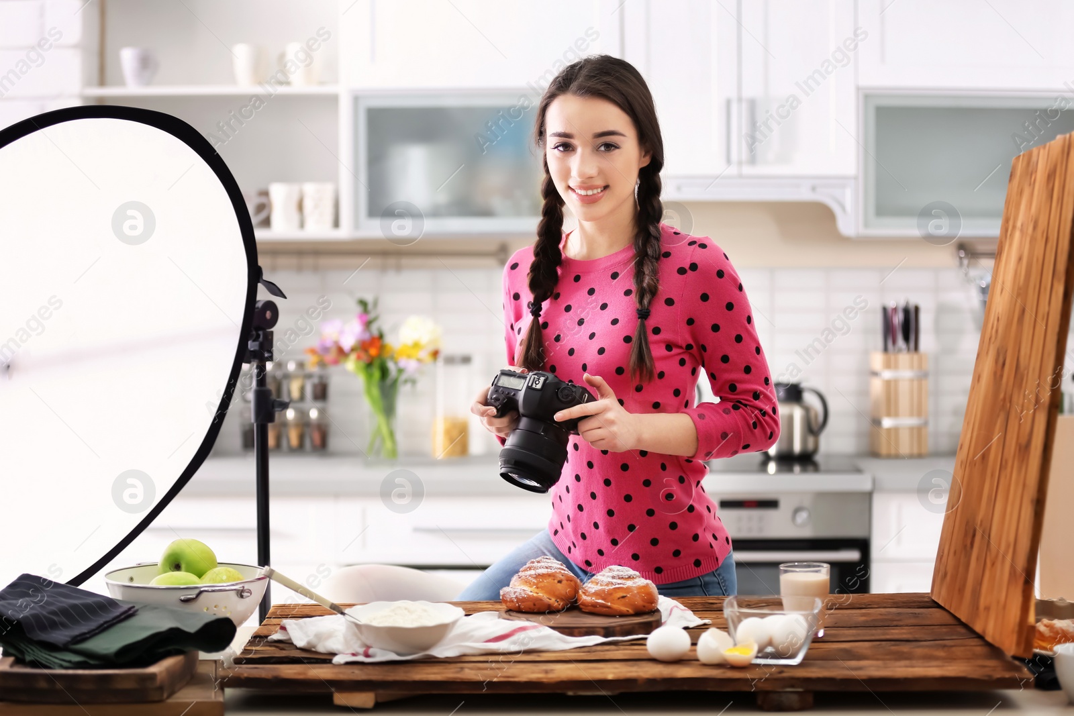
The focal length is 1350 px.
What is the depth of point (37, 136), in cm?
171.2
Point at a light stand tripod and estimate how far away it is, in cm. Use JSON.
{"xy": [263, 415], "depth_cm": 195.2}
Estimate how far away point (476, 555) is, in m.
3.39
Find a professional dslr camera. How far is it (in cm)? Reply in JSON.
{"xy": [535, 425], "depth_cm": 181.9}
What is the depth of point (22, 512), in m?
1.75
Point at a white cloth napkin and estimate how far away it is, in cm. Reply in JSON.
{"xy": [459, 637], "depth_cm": 169.1}
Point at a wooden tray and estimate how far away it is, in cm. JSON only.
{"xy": [590, 622], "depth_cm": 175.3}
